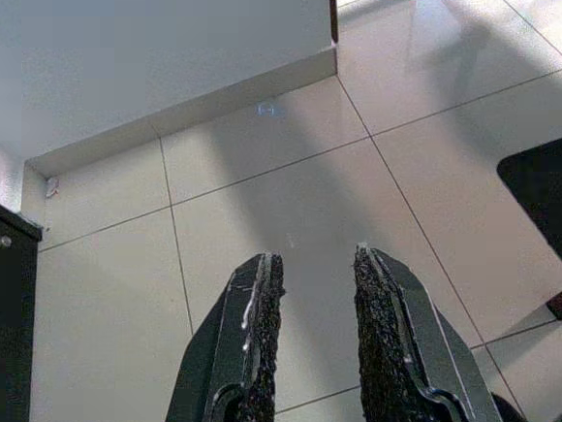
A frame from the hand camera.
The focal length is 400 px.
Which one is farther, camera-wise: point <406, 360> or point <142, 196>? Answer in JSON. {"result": "point <142, 196>"}
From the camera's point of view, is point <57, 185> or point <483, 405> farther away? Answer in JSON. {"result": "point <57, 185>"}
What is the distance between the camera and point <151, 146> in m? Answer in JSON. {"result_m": 1.118}
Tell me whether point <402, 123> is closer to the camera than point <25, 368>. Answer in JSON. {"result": false}
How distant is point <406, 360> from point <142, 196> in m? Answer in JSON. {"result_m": 1.046}
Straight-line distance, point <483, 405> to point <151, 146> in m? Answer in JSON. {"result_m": 1.152}
